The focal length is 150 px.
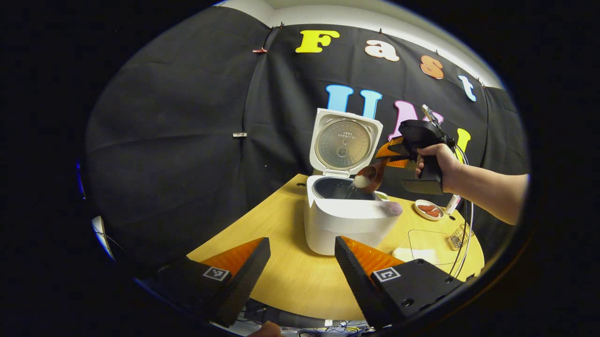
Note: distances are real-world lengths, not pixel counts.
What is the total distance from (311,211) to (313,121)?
0.678 metres

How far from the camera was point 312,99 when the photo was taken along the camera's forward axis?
0.798 metres

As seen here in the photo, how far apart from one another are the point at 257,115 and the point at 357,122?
676 millimetres

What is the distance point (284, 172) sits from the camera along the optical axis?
1001 mm

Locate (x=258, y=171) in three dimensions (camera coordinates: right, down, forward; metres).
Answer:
(-0.289, -0.013, 0.996)

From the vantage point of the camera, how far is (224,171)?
83.5 centimetres

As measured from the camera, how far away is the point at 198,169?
2.148 feet

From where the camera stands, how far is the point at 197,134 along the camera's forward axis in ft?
1.951

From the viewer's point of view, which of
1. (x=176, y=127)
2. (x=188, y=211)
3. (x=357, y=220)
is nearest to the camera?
(x=357, y=220)

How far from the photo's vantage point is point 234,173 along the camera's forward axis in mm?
918

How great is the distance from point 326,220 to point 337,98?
0.765 metres

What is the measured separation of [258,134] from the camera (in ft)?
3.002

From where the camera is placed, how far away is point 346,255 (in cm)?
10.7

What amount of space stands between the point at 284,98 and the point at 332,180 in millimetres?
654

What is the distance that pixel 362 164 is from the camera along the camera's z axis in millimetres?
548

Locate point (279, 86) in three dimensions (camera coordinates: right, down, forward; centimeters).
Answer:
(-13.6, -61.7, 79.2)

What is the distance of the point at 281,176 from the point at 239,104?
612mm

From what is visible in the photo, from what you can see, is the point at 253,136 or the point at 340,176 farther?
the point at 253,136

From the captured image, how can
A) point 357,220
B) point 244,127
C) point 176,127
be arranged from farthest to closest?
point 244,127, point 176,127, point 357,220

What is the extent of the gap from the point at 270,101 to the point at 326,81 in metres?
0.376

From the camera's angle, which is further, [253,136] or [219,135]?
[253,136]

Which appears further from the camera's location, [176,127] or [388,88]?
[388,88]

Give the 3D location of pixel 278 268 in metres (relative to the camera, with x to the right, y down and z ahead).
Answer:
(-0.056, 0.269, 0.298)
